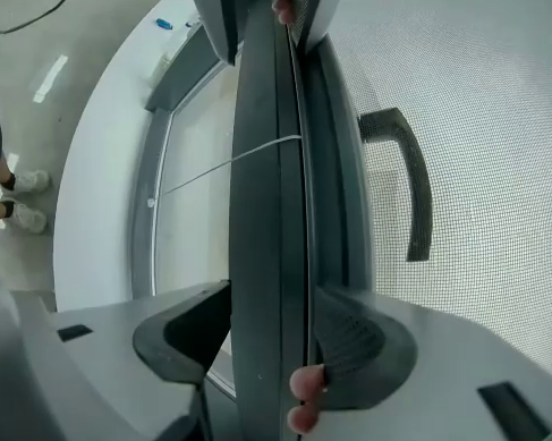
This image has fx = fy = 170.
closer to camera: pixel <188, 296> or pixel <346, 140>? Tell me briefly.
Pixel <188, 296> is nearer.
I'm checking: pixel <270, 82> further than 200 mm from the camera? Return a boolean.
false
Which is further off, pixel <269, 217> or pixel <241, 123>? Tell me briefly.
Farther: pixel <241, 123>
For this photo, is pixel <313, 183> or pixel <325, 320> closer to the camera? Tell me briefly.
Pixel <325, 320>, I think.
